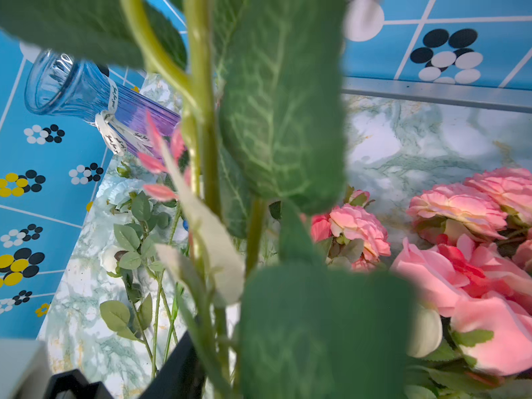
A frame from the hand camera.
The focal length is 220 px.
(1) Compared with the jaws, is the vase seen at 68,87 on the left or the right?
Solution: left
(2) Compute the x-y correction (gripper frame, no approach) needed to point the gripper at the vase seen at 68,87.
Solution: 20.1 cm left, 7.7 cm up
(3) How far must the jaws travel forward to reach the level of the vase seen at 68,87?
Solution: 20.4 cm
